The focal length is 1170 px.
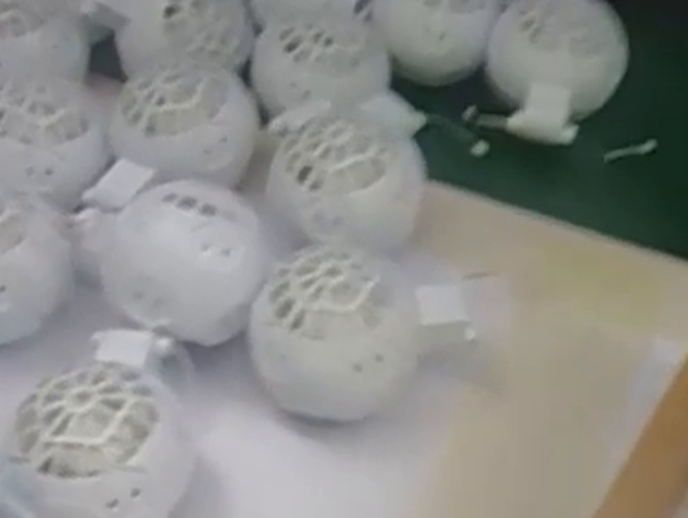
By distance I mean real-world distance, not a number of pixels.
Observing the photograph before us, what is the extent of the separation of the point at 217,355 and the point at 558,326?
0.433 ft

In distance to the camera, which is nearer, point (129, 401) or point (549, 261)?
point (129, 401)

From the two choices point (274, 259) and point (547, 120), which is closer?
point (274, 259)

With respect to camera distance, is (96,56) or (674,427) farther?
(96,56)

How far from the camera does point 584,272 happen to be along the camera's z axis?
47.2cm

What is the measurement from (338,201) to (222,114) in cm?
7.3

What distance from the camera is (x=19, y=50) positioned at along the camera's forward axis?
53.2cm

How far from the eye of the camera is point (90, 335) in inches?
17.28

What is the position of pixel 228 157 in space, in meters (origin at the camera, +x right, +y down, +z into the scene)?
(-0.049, -0.044, 0.498)

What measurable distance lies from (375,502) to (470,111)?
0.212 meters

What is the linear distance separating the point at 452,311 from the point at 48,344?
0.155 meters

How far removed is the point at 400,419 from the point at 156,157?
0.512 ft

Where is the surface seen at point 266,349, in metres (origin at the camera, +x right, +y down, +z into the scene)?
(-0.027, 0.032, 0.420)

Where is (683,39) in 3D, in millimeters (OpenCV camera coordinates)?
(183, -118, 622)

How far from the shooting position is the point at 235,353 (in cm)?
45.2

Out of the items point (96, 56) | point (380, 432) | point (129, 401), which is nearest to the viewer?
point (129, 401)

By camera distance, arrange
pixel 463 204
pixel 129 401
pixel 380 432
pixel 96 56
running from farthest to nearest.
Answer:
pixel 96 56
pixel 463 204
pixel 380 432
pixel 129 401

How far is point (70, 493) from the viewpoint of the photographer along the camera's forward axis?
37.8 cm

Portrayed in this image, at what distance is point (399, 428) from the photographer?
1.436ft

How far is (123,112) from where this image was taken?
49.4cm

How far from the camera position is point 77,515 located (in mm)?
381

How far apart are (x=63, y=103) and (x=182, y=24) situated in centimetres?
7.9
